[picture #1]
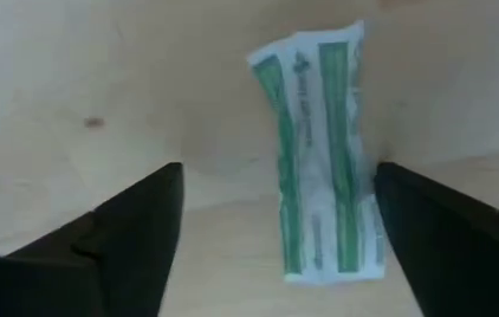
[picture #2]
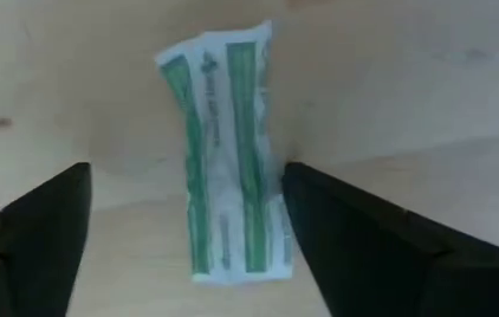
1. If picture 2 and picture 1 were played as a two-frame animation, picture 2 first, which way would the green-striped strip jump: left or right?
right
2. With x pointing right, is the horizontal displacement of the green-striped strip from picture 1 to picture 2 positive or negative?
negative
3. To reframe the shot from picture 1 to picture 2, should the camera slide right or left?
right
